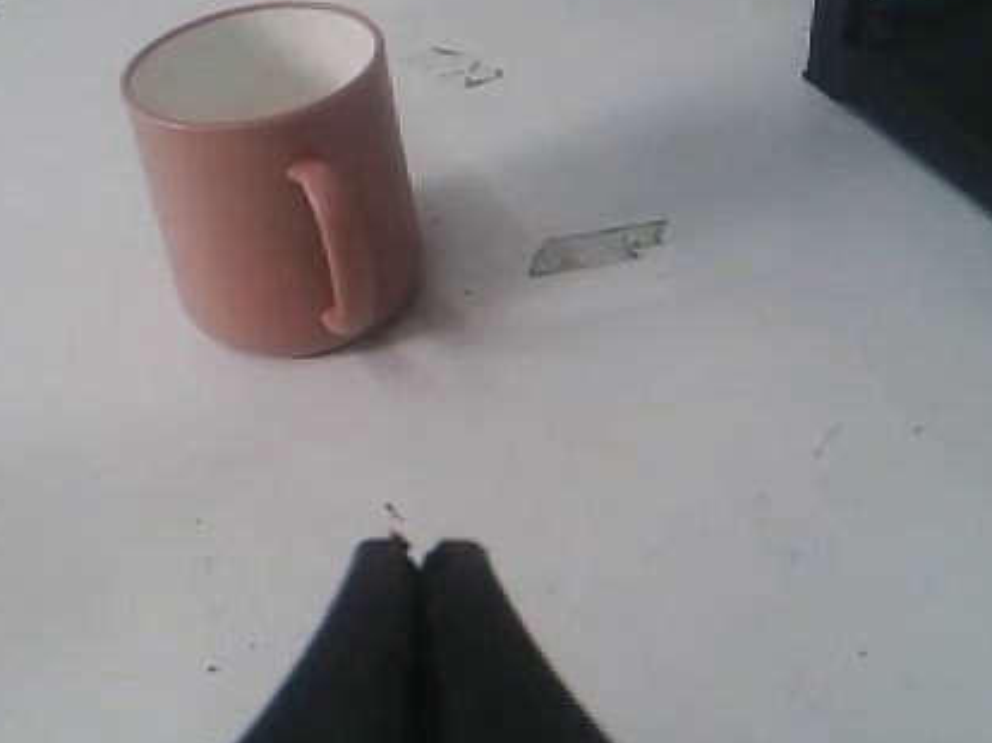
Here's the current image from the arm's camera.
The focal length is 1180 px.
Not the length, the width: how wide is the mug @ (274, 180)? 7.9 centimeters
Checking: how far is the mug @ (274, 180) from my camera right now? 33.5 centimeters
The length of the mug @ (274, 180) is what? 11.8 centimeters
